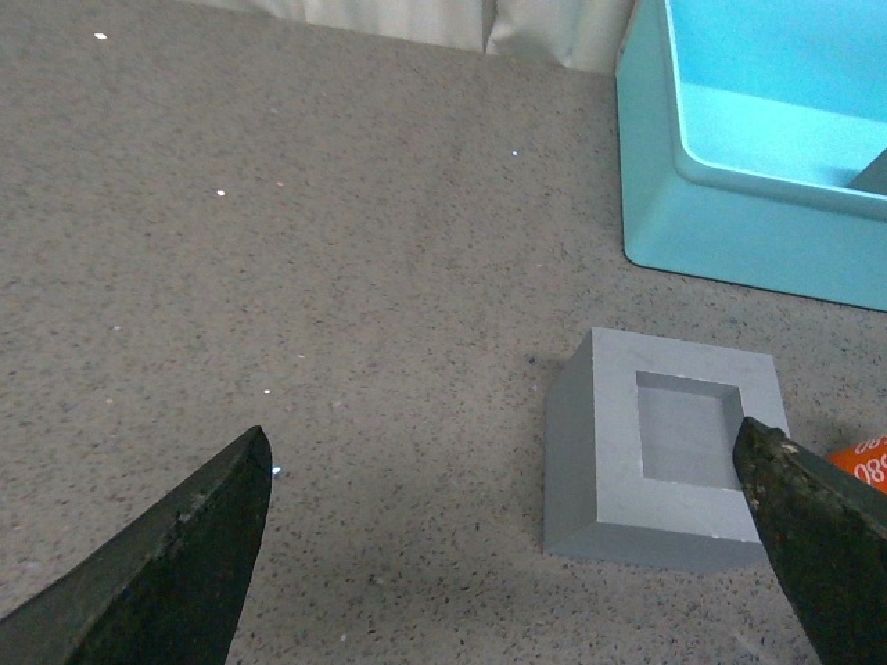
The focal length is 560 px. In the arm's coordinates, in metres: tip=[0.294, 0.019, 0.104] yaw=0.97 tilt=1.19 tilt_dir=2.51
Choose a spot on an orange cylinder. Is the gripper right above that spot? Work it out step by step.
Orange cylinder: pixel (864, 460)
Where the gripper would land: (419, 638)
Gap right in the picture ≈ 0.230 m
Gap up in the picture ≈ 0.082 m
Picture right, in the arm's axes = (cos(yaw), sin(yaw)) = (cos(0.97), sin(0.97)) = (0.565, 0.825)
Picture up, in the arm's axes = (-sin(yaw), cos(yaw)) = (-0.825, 0.565)
Move = gap right × picture right + gap up × picture up = 0.230 × (0.565, 0.825) + 0.082 × (-0.825, 0.565) = (0.062, 0.236) m
New position = tip + move = (0.294, 0.019) + (0.062, 0.236) = (0.356, 0.255) m
Length of the move = √(0.062² + 0.236²) = 0.244 m
Lined up (within 0.02 m)? 0.244 ≥ 0.02, so no
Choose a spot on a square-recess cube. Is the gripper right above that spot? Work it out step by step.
Square-recess cube: pixel (645, 409)
Where the gripper would land: (419, 638)
Gap right in the picture ≈ 0.096 m
Gap up in the picture ≈ 0.084 m
Picture right, in the arm's axes = (cos(yaw), sin(yaw)) = (cos(0.97), sin(0.97)) = (0.565, 0.825)
Picture up, in the arm's axes = (-sin(yaw), cos(yaw)) = (-0.825, 0.565)
Move = gap right × picture right + gap up × picture up = 0.096 × (0.565, 0.825) + 0.084 × (-0.825, 0.565) = (-0.015, 0.127) m
New position = tip + move = (0.294, 0.019) + (-0.015, 0.127) = (0.279, 0.146) m
Length of the move = √((-0.015)² + 0.127²) = 0.128 m
Lined up (within 0.02 m)? 0.128 ≥ 0.02, so no
